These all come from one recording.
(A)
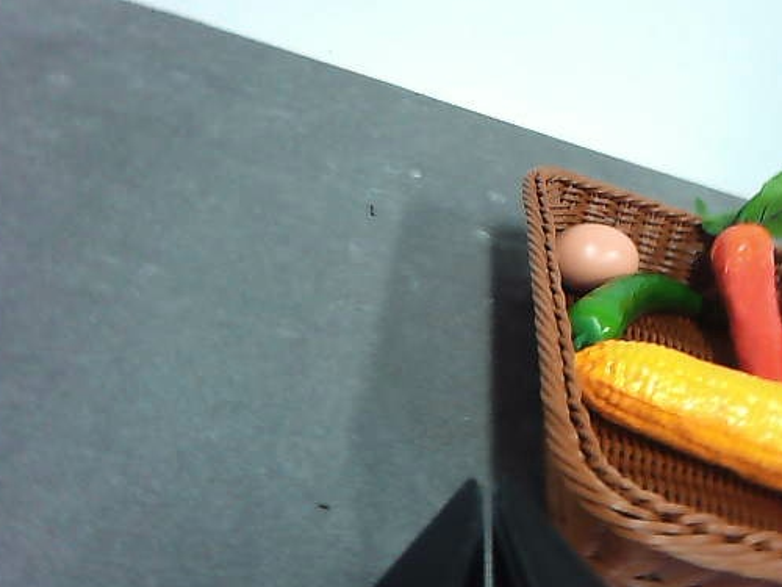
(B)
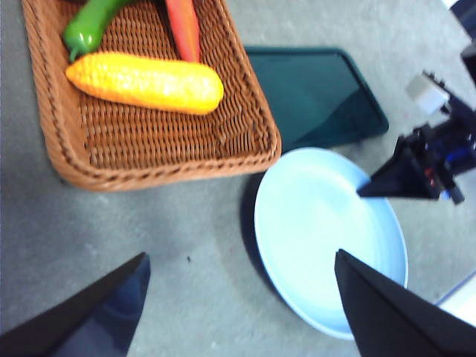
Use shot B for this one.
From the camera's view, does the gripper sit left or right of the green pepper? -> right
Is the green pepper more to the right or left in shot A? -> right
